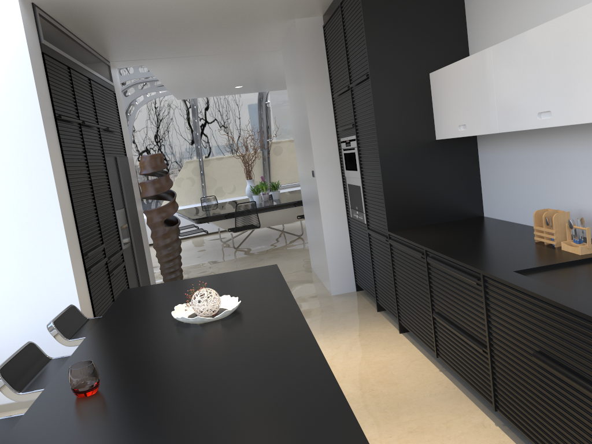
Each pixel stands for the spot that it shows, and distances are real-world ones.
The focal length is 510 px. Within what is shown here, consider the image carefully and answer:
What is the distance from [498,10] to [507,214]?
144 cm

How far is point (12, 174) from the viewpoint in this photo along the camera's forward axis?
11.8ft

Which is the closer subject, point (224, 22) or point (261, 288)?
point (261, 288)

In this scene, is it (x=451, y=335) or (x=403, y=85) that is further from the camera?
(x=403, y=85)

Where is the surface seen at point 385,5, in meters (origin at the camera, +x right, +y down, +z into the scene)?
(0.68, -1.64, 3.88)

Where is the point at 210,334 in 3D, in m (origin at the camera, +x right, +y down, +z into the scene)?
(-0.37, 0.48, 2.20)

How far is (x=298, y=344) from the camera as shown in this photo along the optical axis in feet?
6.39

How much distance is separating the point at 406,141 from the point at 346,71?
1.03 meters

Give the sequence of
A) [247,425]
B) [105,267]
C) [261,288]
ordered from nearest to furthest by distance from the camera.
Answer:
[247,425], [261,288], [105,267]

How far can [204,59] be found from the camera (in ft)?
21.5

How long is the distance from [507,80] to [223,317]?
6.81 ft

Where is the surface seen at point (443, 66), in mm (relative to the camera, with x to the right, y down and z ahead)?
(1146, -1209, 3994)

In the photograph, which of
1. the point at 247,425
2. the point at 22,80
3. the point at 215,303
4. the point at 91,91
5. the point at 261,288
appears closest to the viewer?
the point at 247,425

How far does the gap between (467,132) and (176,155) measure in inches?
352

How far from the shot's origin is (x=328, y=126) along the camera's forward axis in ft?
17.5

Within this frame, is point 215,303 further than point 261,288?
No

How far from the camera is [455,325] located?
307 cm

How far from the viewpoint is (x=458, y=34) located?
13.1 feet

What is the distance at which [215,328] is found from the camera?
7.47 ft

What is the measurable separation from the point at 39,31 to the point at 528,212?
373 centimetres

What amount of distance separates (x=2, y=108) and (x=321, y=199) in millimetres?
3023

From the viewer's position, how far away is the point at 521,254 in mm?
2798

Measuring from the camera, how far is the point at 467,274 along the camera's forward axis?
2759mm
